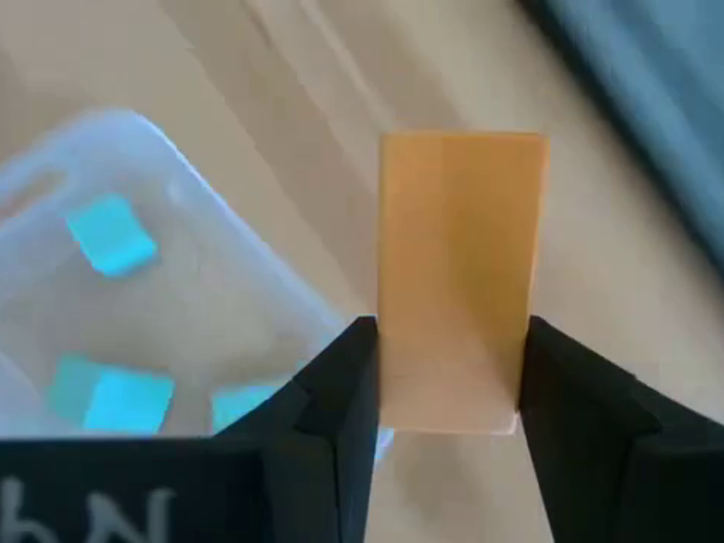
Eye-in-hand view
* **the spot at column 572, row 373 camera range:** 8 centimeters.
* **the spot at column 622, row 24 / the spot at column 222, row 26 distance:** 31 centimeters.
* **the spot at column 309, row 302 z-depth:** 30 centimeters.
* **the spot at column 180, row 198 → the spot at column 439, row 282 length:** 25 centimeters.
* **depth to the spot at column 222, row 26:** 33 centimeters.
